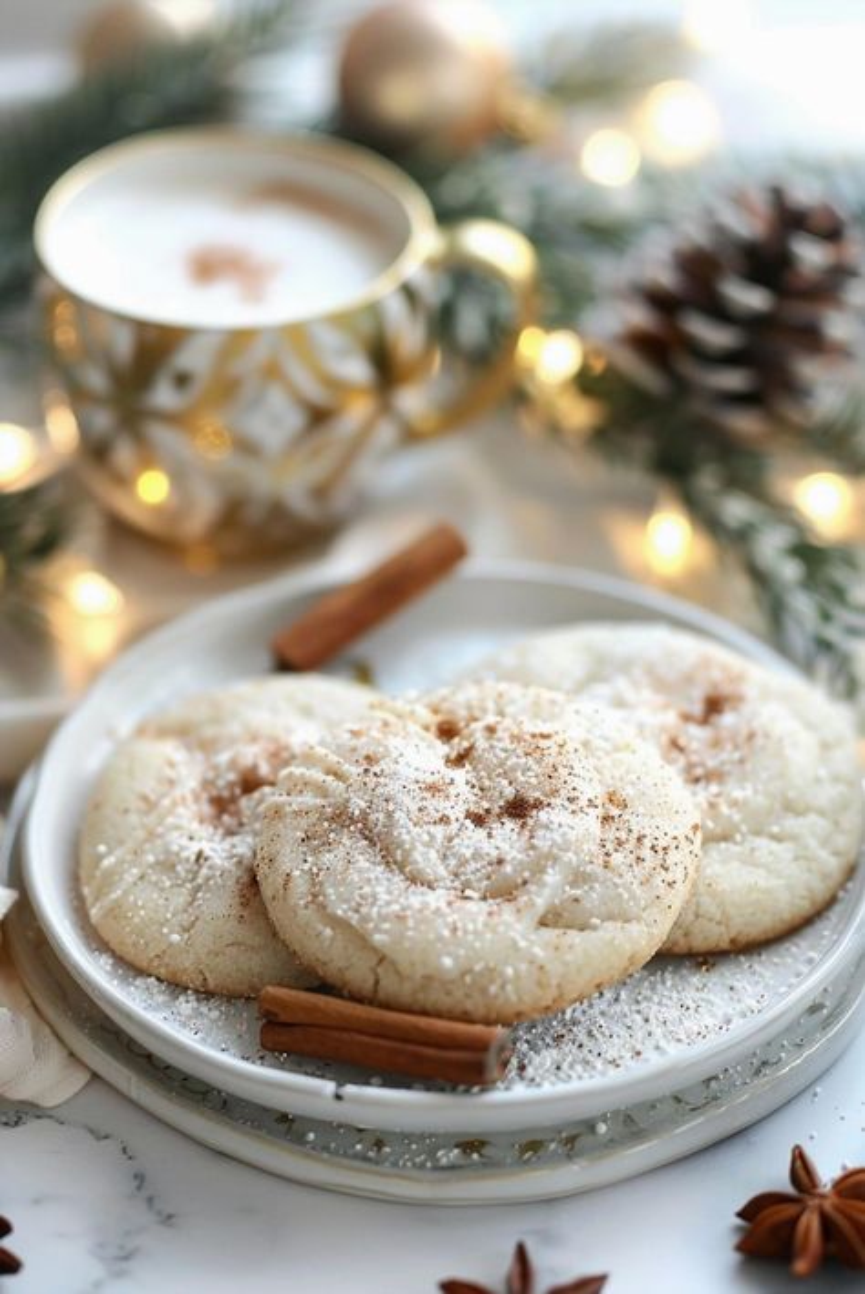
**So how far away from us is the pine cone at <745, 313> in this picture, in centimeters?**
60.8cm

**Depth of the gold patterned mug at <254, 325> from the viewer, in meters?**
0.544m

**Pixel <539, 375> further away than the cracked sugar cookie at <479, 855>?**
yes

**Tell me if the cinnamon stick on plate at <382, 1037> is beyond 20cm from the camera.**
yes

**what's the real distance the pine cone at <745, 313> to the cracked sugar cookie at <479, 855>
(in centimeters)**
22.2cm

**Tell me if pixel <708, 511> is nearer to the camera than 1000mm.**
yes

